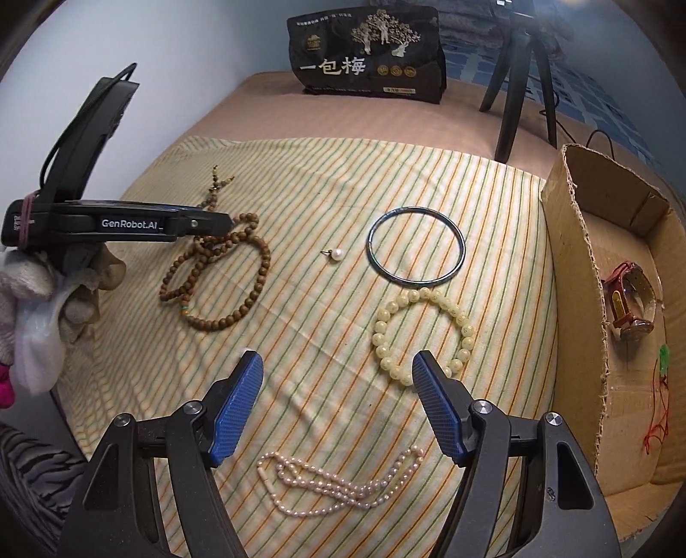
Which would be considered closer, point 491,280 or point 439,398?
point 439,398

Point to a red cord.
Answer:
(658, 407)

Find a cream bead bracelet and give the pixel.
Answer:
(422, 335)

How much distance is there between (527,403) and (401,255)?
128mm

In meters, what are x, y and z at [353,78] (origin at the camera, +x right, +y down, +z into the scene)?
(0.023, -0.300, 0.297)

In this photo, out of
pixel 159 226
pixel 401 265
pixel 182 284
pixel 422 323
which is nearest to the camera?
pixel 159 226

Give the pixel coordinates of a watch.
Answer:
(630, 300)

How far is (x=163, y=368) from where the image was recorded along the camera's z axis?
0.561 ft

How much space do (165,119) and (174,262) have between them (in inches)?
14.57

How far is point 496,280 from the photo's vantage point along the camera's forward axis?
6.00 inches

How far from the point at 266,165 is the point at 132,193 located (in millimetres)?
267

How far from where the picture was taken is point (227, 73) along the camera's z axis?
1.321ft

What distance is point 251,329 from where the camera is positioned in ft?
0.562

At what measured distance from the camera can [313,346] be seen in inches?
6.21

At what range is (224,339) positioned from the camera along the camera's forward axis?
172 mm

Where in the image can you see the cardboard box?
[575,274]

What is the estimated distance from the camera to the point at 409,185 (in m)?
0.205

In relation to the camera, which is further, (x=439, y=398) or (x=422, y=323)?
(x=422, y=323)

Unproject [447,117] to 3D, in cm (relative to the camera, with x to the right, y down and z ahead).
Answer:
(13.7, -21.0, 26.1)

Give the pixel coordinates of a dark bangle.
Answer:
(416,244)

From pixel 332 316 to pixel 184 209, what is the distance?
0.123 meters

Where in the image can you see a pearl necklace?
(338, 480)

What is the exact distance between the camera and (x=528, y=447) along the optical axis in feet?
0.182
